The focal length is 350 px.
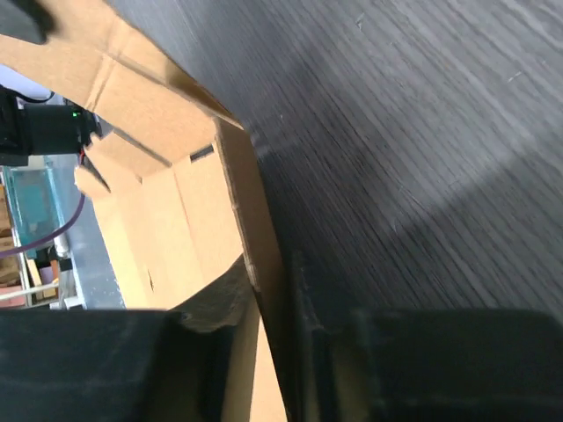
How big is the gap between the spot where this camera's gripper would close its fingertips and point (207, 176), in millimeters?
60

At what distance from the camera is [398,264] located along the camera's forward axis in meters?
0.12

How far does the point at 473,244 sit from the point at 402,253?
0.94 inches

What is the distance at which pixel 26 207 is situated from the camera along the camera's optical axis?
808 millimetres

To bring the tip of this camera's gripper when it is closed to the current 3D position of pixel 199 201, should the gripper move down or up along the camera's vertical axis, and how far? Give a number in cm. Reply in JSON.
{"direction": "up", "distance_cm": 2.3}

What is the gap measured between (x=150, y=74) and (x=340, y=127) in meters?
0.08

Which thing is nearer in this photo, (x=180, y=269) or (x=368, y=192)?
(x=368, y=192)

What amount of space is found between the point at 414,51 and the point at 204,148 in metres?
0.11

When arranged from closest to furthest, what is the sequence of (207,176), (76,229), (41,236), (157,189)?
(207,176) < (157,189) < (76,229) < (41,236)

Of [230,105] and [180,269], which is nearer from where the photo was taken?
[230,105]

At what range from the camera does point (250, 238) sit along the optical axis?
11.9 cm

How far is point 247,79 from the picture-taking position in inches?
6.67

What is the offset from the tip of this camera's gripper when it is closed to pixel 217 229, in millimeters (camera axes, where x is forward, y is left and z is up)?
(36, 32, 8)

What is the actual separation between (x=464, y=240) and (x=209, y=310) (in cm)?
7.5

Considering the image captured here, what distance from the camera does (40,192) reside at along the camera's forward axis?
0.83m

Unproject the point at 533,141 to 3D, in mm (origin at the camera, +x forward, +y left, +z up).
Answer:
(84, -62, 17)

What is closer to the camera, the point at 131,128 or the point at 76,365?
the point at 76,365

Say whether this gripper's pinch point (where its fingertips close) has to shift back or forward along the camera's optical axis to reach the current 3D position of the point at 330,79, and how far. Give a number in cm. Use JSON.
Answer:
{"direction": "back", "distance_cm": 2.0}

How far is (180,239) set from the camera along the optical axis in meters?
0.22

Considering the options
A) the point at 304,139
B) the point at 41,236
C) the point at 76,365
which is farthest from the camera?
the point at 41,236

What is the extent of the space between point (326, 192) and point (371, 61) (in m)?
0.05

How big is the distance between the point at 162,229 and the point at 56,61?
0.375 ft

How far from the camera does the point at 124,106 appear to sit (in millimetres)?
175

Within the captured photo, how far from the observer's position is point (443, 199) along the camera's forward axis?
0.339 ft

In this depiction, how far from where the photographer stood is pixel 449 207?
0.337 ft

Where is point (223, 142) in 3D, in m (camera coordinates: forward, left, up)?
(0.120, 0.021, 0.024)

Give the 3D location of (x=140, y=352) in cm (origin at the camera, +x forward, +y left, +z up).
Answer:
(3.2, 1.3, -1.3)
